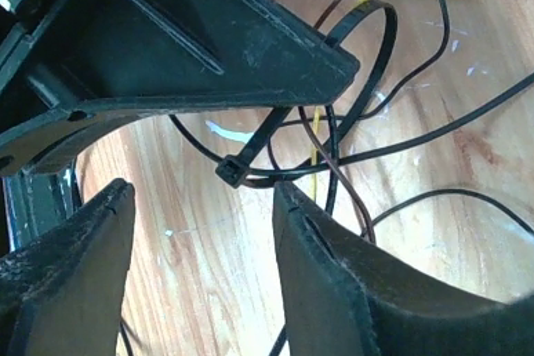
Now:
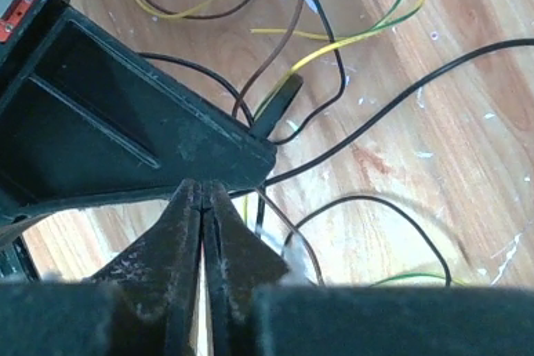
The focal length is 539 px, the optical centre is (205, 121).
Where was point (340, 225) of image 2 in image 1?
[428, 225]
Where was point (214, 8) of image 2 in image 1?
out of view
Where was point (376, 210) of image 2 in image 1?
[477, 211]
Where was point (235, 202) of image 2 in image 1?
[304, 178]
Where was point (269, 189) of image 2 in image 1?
[344, 168]
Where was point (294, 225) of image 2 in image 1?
[371, 219]
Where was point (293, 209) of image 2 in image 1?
[371, 199]
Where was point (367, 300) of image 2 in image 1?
on the gripper
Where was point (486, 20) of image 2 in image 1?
out of view
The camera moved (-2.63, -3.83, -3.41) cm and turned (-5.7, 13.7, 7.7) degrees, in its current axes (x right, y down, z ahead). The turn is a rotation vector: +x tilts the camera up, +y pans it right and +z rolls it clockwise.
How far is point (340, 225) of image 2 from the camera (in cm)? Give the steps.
In image 1: (428, 225)
Lens distortion: small
Without the rotation = (428, 225) rotated by (5.7, -13.7, -7.7) degrees = (294, 145)
Shift in y = 145 - 225 = -80 px
Pixels from centre = 145 - 121 = 24 px
Depth = (focal length * move down - pixels from centre * move ahead) / shift = (539 * (-3.83) - 24 * (-3.41)) / (-80) = (-2064.37 - (-81.84)) / (-80) = -1982.53 / (-80) = 24.8 cm
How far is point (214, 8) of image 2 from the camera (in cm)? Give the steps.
In image 1: out of view, so can't triangulate
Depth by eye ~ 26.0 cm
